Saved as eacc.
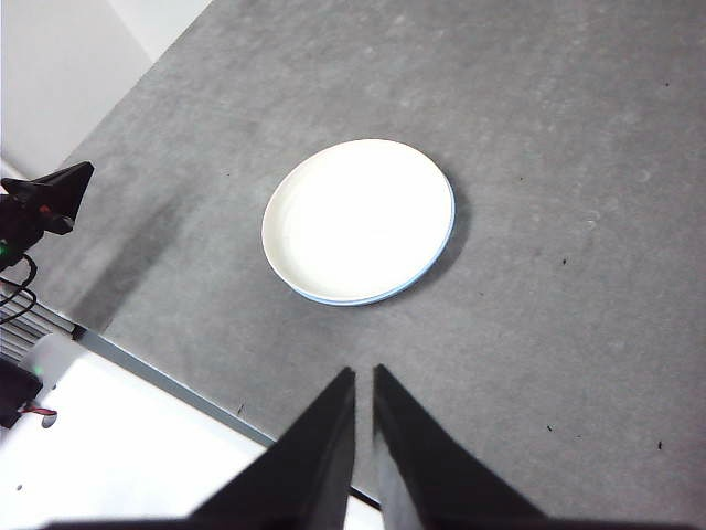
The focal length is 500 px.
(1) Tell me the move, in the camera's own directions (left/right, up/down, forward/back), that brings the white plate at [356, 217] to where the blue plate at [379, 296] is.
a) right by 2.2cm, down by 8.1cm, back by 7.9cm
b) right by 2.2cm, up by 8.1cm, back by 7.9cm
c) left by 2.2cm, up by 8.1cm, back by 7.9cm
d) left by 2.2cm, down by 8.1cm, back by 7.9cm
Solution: a
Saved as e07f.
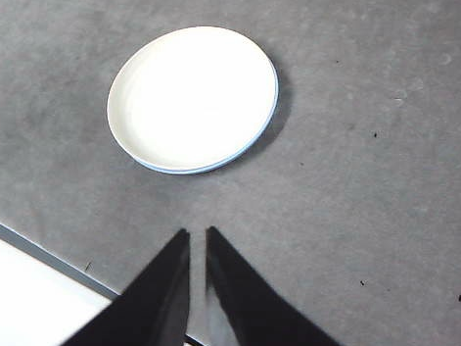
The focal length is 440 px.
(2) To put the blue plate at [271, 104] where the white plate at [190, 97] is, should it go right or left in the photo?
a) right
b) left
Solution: b
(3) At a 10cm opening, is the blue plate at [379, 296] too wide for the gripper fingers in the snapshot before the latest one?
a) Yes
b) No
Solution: a
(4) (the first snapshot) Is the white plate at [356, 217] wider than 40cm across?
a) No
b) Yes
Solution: a
